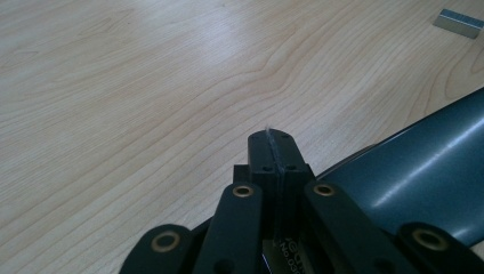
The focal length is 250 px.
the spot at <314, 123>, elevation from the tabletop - 0 mm
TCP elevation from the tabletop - 48 mm
